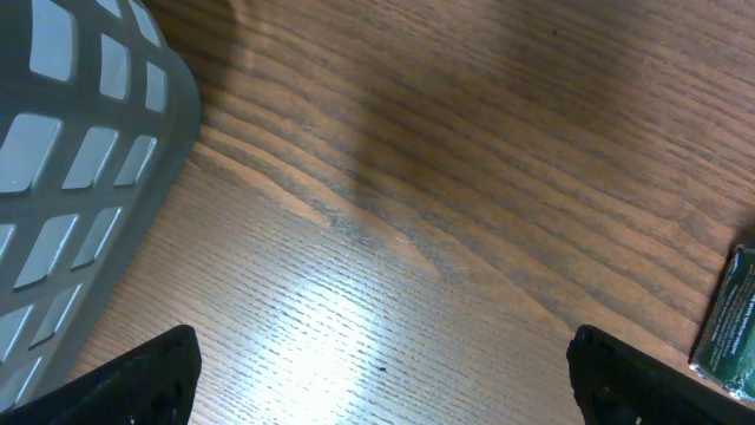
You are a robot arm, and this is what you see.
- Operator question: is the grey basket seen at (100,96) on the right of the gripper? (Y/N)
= N
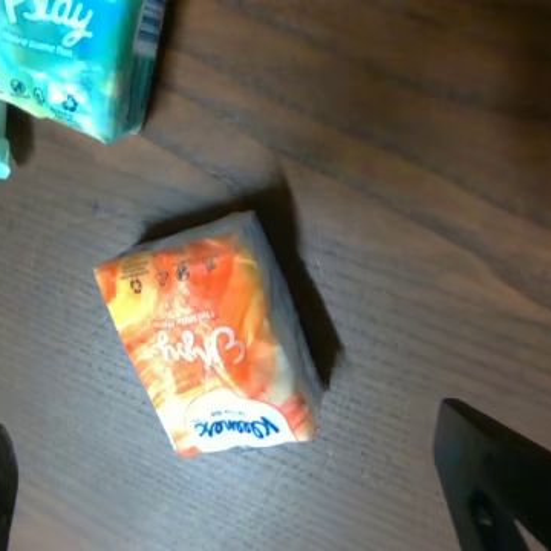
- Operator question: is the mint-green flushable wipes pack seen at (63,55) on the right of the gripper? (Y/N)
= N
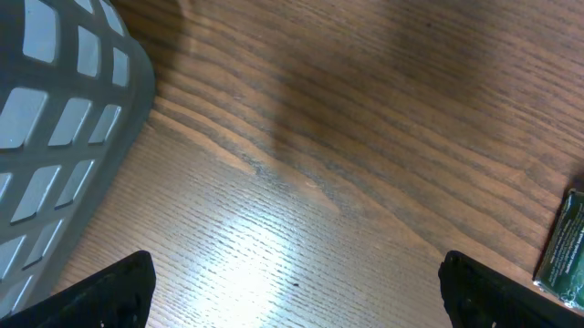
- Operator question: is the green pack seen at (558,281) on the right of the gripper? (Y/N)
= Y
